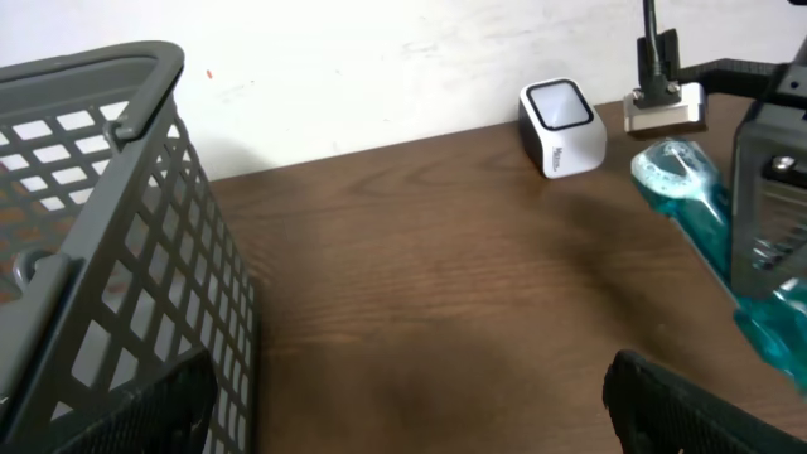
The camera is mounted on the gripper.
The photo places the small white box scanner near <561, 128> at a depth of 53.3 cm.
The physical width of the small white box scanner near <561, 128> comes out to 10.3 cm.
